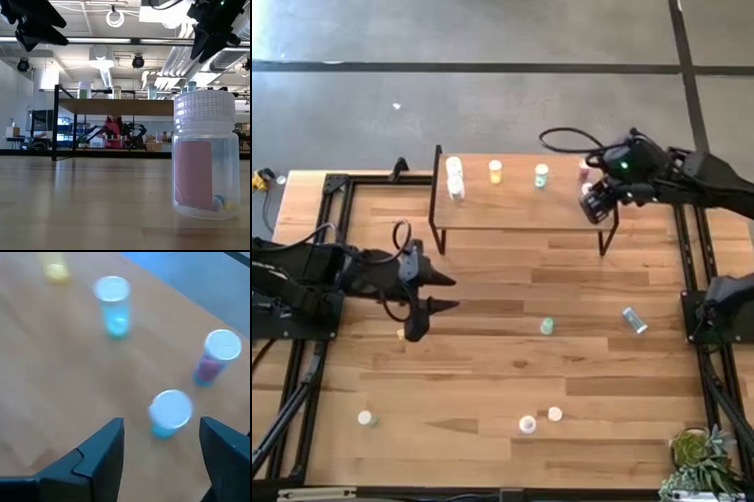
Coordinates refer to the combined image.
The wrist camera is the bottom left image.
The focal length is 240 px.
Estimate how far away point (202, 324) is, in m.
0.264
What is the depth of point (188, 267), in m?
1.617
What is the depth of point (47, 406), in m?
0.223
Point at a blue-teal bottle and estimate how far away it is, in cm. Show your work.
Pixel: (169, 412)
Edge pixels: (155, 397), (180, 427)
Size in pixels = sqrt((180 - 155)**2 + (427 - 397)**2) = 39 px
Actual size ~ 2.7 cm
Distance = focal length * actual size / size in pixels = 240 * 2.7 / 39 = 16.6 cm
